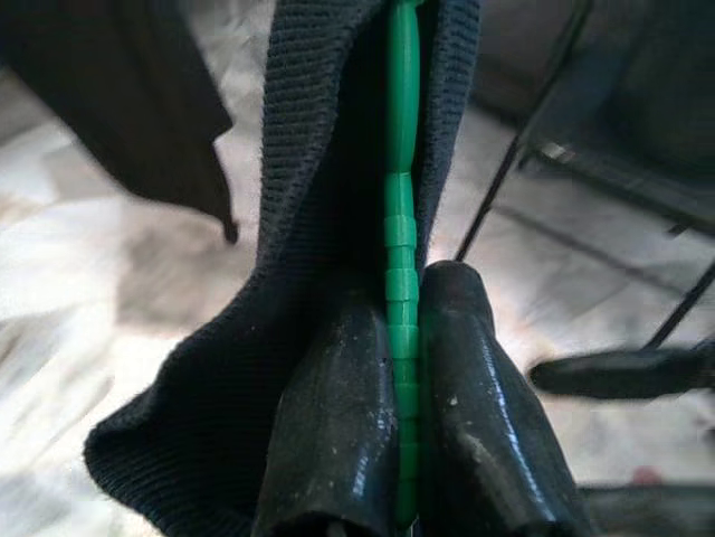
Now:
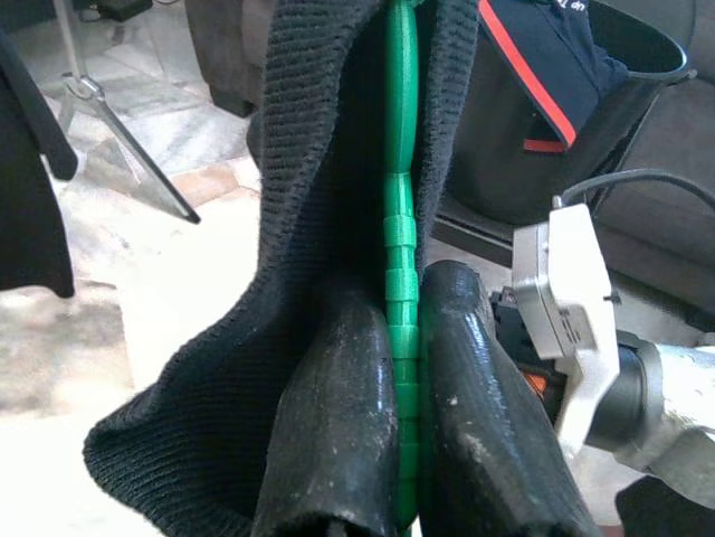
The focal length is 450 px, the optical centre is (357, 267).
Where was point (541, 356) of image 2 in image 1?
out of view
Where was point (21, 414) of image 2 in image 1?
[177, 327]
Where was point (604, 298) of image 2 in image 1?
out of view
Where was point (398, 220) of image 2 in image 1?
moved
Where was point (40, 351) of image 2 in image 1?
[193, 275]
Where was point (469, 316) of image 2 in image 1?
on the gripper
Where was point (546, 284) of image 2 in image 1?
out of view
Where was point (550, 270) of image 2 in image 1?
out of view
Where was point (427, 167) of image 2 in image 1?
on the gripper
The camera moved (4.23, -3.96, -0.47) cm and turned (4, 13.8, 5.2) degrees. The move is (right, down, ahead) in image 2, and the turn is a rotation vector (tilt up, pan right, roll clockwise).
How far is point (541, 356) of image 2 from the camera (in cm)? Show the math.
Same point in image 1: out of view, so can't triangulate
Estimated depth: about 17.0 cm
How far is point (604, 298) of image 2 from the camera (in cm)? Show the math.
Same point in image 1: out of view, so can't triangulate
Estimated depth: about 14.6 cm
